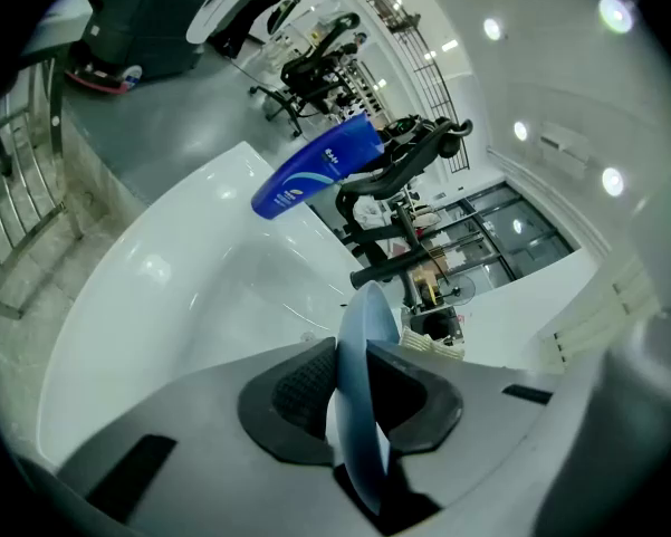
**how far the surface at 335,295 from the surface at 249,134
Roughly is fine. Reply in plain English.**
Around 130 cm, point to point.

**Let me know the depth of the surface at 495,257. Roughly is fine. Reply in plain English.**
The camera is 308 cm from the surface at 495,257.

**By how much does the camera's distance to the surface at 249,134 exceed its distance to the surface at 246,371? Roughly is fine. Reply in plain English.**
Estimated 85 cm.

